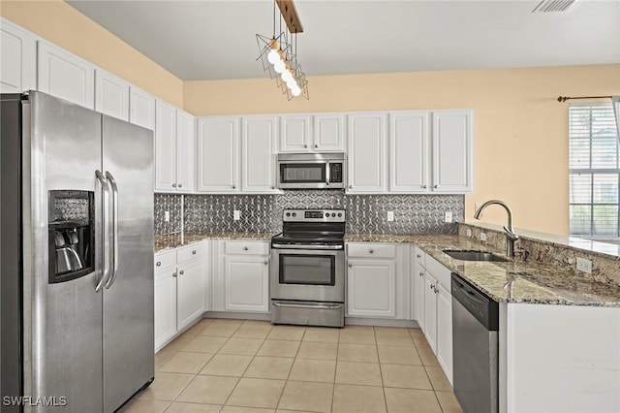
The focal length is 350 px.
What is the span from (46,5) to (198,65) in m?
1.55

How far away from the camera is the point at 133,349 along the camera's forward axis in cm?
216

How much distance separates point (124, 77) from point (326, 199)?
2418mm

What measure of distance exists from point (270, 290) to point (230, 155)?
5.11 feet

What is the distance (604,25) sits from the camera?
304cm

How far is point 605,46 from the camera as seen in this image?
3438 millimetres

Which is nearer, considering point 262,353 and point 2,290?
point 2,290

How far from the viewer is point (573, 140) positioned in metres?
3.95

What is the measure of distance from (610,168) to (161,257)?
4.73 meters

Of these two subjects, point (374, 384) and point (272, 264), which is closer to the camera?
point (374, 384)

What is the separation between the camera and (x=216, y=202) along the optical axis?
438cm

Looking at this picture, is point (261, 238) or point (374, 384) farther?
point (261, 238)

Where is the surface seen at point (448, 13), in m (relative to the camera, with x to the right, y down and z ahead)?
(1.11, -1.55, 2.84)

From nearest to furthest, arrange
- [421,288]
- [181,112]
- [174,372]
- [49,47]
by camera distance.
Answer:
1. [49,47]
2. [174,372]
3. [421,288]
4. [181,112]

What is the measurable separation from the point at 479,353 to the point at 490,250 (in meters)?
1.41

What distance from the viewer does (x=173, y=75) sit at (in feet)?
14.0

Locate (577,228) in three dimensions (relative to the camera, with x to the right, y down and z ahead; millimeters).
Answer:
(2989, 243, 3945)

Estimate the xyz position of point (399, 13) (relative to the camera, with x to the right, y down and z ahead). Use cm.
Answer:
(72, -155, 284)

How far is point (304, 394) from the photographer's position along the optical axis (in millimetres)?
2338

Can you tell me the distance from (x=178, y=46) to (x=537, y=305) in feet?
11.7

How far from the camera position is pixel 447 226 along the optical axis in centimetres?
404

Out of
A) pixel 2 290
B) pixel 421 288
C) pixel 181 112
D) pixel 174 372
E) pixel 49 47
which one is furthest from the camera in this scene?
pixel 181 112

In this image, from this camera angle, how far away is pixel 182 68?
403 cm
